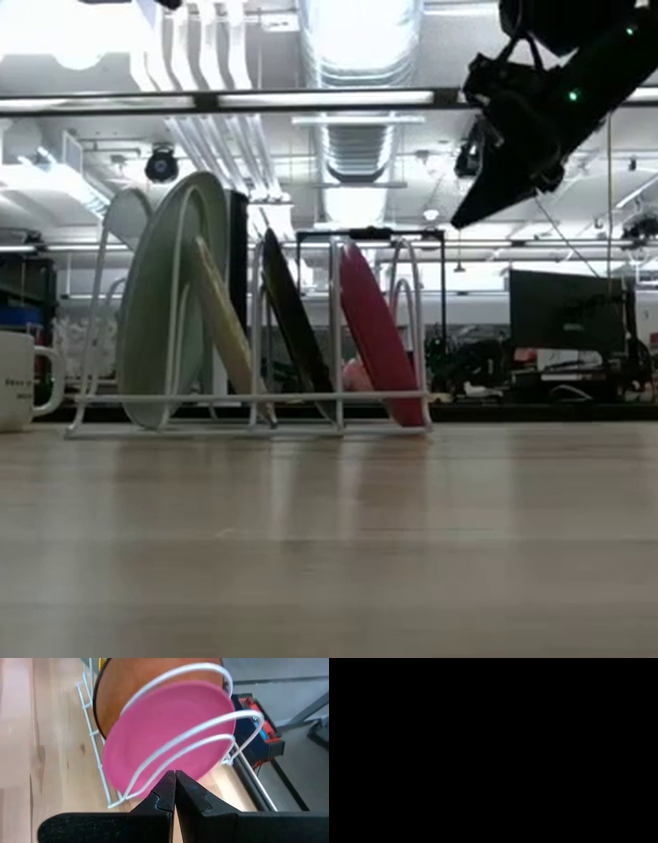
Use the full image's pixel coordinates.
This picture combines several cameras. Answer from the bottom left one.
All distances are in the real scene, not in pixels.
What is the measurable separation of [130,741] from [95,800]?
0.435 feet

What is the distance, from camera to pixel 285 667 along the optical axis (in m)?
2.336

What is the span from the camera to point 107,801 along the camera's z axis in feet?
0.887

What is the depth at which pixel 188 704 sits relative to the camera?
0.650 ft

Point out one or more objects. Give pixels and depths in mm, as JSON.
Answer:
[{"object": "pink plate", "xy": [170, 735], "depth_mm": 217}]

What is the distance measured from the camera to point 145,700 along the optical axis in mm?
169

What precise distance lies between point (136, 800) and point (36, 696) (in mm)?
299

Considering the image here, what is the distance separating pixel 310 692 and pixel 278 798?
1704 mm

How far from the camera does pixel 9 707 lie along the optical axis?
0.318m

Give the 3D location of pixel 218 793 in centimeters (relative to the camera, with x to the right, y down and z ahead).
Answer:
(10.3, 8.4, 31.4)

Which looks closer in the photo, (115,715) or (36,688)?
(115,715)

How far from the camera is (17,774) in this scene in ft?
0.865

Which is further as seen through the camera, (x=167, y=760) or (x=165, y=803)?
(x=167, y=760)

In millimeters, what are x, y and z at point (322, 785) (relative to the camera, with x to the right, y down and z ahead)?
(1374, 314, 1434)

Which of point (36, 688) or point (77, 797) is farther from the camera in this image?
point (36, 688)

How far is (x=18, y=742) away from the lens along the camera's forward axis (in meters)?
0.288

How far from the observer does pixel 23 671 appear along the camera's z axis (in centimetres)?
36.7

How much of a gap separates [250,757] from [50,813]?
1187 millimetres
